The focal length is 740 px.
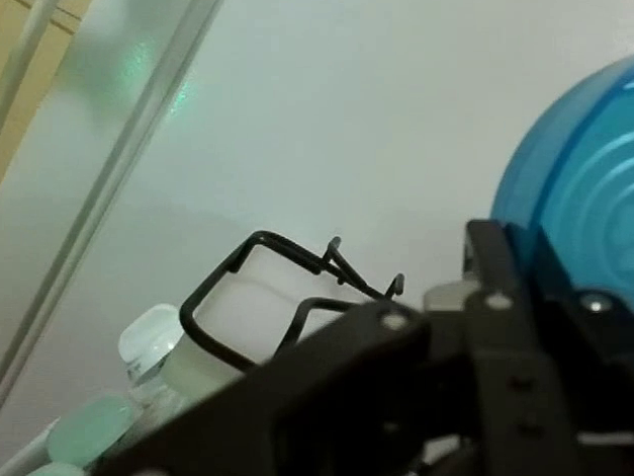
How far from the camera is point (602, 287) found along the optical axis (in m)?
0.21

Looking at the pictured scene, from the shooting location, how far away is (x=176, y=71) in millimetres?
611

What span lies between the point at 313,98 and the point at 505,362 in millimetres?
528

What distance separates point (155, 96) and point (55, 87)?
80mm

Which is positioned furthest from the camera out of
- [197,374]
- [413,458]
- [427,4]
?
[427,4]

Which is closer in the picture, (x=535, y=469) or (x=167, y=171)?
(x=535, y=469)

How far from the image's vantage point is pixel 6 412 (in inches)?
27.22

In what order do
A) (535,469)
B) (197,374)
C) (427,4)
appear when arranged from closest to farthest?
(535,469), (197,374), (427,4)

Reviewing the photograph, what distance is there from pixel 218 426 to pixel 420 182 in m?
0.54

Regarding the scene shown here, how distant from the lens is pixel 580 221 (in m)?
0.21

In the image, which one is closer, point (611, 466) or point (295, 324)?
point (611, 466)

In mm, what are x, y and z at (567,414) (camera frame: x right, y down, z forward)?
(31, 22, 92)

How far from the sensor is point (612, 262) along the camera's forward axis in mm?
212

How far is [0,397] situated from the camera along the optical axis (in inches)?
27.13

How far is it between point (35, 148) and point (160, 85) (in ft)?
0.38

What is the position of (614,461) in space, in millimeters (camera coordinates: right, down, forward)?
(37, 28, 92)

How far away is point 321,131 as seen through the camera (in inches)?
24.34

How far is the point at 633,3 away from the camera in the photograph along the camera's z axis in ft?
1.90

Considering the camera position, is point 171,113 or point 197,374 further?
point 171,113

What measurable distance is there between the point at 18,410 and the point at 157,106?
30.1cm

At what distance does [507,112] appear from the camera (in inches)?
23.87

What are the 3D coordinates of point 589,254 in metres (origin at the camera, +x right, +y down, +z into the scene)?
(0.079, 0.005, 0.210)

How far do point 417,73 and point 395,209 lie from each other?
0.12 metres
